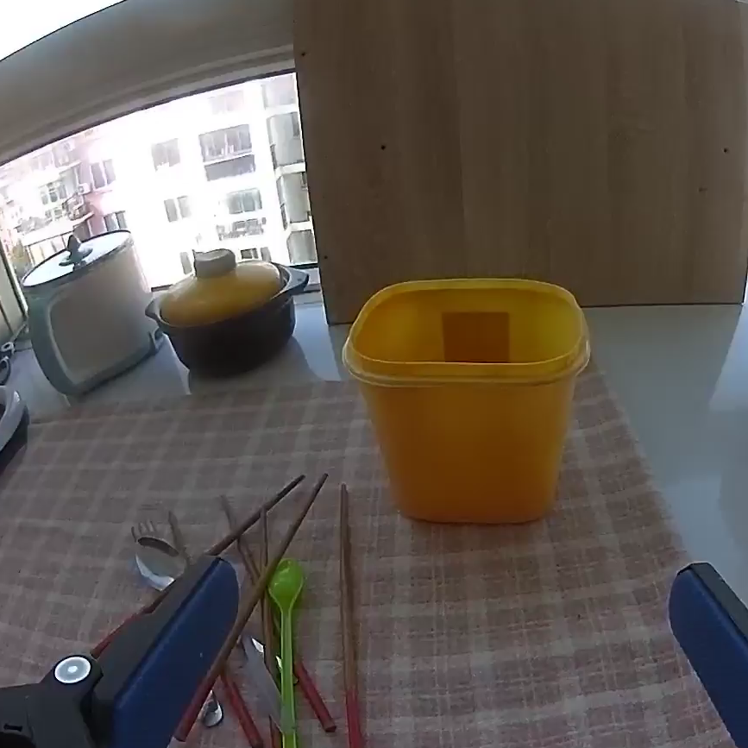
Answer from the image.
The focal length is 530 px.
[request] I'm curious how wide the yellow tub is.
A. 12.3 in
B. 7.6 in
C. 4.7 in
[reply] C
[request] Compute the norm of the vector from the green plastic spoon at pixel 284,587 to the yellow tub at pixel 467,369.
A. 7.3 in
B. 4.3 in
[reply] A
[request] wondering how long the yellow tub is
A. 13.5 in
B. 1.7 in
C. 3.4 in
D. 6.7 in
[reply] D
